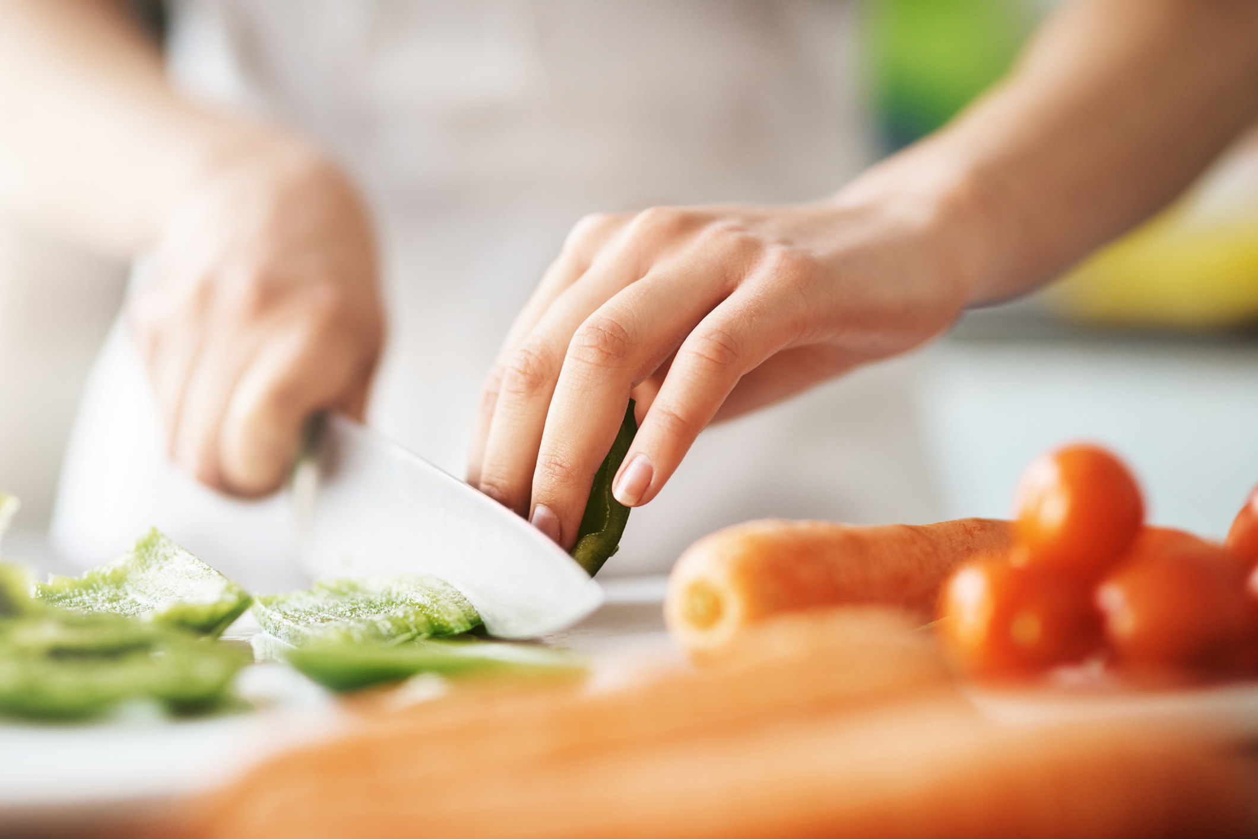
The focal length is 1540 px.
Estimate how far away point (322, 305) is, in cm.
58.2
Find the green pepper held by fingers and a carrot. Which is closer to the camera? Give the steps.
Green pepper held by fingers: pixel (605, 505), depth ≈ 45.9 cm
Carrot: pixel (816, 571), depth ≈ 39.1 cm
Comparison: 39.1 < 45.9
Closer to the camera: carrot
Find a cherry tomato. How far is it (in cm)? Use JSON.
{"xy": [1016, 619], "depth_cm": 34.8}
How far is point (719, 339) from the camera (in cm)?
44.6
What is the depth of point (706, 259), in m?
0.47
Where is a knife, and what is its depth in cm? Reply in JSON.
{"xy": [429, 532], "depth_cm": 47.2}
